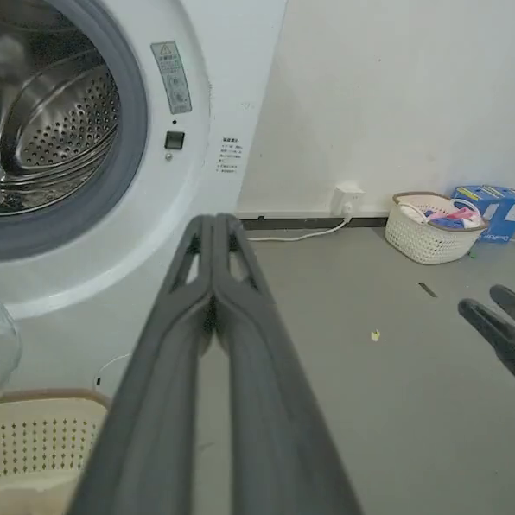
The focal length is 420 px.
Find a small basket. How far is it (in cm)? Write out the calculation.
Location: (427, 226)
Edge pixels: (390, 208), (470, 250)
Span in the image = sqrt((470 - 390)^2 + (250 - 208)^2) = 90 px
Actual span: about 28.1 cm
Depth = focal length * actual span / span in the image = 420 * 28.1 / 90 = 131.1 cm
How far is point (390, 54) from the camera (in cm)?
114.3
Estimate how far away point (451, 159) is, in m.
1.402
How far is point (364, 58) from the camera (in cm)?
113.0
